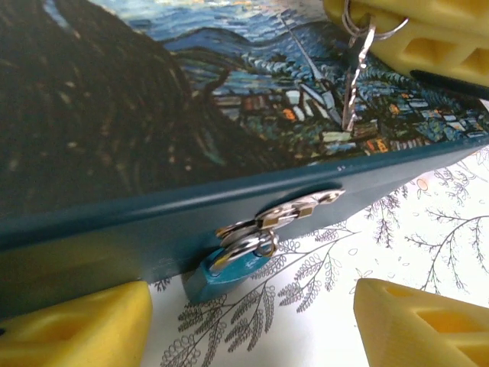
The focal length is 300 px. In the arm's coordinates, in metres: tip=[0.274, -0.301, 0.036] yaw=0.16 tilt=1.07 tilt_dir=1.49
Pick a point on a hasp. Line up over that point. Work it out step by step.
Hasp: at (306, 208)
Where the gripper would land: (229, 305)
Gap right in the picture ≈ -0.002 m
Gap up in the picture ≈ 0.011 m
Picture right, in the arm's axes = (cos(yaw), sin(yaw)) = (cos(0.16), sin(0.16)) = (0.987, 0.159)
Picture up, in the arm's axes = (-sin(yaw), cos(yaw)) = (-0.159, 0.987)
Move = gap right × picture right + gap up × picture up = -0.002 × (0.987, 0.159) + 0.011 × (-0.159, 0.987) = (-0.004, 0.011) m
Target = tip + move = (0.274, -0.301) + (-0.004, 0.011) = (0.270, -0.290) m
Length of the move = √((-0.004)² + 0.011²) = 0.012 m
Lined up to begin with (within 0.02 m)? 0.012 < 0.02, so yes
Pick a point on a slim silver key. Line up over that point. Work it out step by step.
Slim silver key: at (351, 88)
Where the gripper would land: (229, 305)
Gap right in the picture ≈ 0.003 m
Gap up in the picture ≈ 0.035 m
Picture right, in the arm's axes = (cos(yaw), sin(yaw)) = (cos(0.16), sin(0.16)) = (0.987, 0.159)
Picture up, in the arm's axes = (-sin(yaw), cos(yaw)) = (-0.159, 0.987)
Move = gap right × picture right + gap up × picture up = 0.003 × (0.987, 0.159) + 0.035 × (-0.159, 0.987) = (-0.003, 0.035) m
Target = tip + move = (0.274, -0.301) + (-0.003, 0.035) = (0.271, -0.266) m
Length of the move = √((-0.003)² + 0.035²) = 0.035 m
Lined up to begin with (within 0.02 m)? 0.035 ≥ 0.02, so no
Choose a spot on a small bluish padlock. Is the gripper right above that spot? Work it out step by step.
Small bluish padlock: at (229, 269)
Where the gripper would land: (229, 305)
Gap right in the picture ≈ -0.010 m
Gap up in the picture ≈ 0.005 m
Picture right, in the arm's axes = (cos(yaw), sin(yaw)) = (cos(0.16), sin(0.16)) = (0.987, 0.159)
Picture up, in the arm's axes = (-sin(yaw), cos(yaw)) = (-0.159, 0.987)
Move = gap right × picture right + gap up × picture up = -0.010 × (0.987, 0.159) + 0.005 × (-0.159, 0.987) = (-0.011, 0.003) m
Target = tip + move = (0.274, -0.301) + (-0.011, 0.003) = (0.263, -0.298) m
Length of the move = √((-0.011)² + 0.003²) = 0.011 m
Lined up (within 0.02 m)? 0.011 < 0.02, so yes
